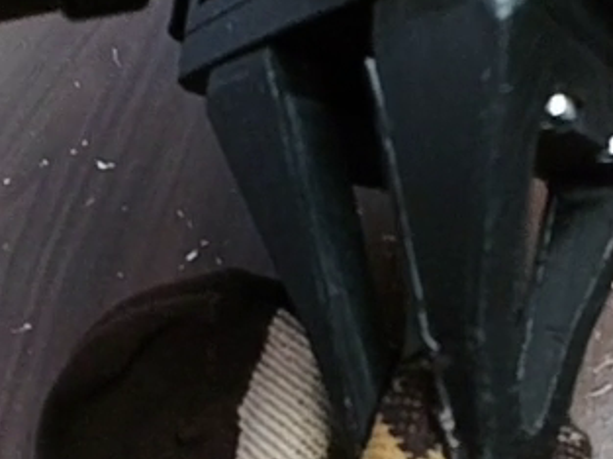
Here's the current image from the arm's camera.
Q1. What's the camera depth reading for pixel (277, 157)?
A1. 102 millimetres or so.

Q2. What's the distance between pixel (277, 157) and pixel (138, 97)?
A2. Straight line: 149 millimetres.

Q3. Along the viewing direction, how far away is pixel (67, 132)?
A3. 229 millimetres or so.

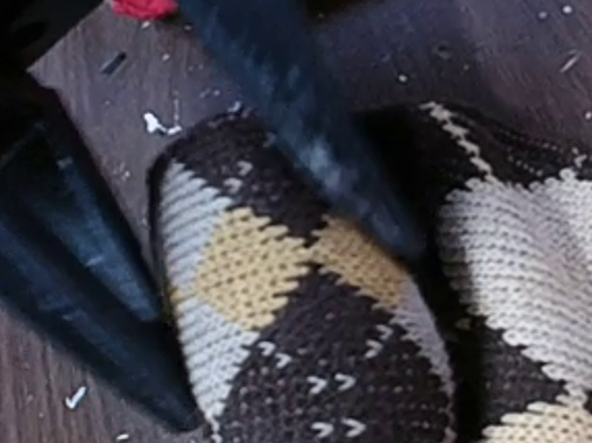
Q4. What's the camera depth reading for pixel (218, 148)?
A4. 91 millimetres or so.

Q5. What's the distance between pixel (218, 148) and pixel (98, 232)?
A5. Straight line: 23 millimetres.

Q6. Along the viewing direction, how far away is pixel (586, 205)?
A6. 97 millimetres or so.

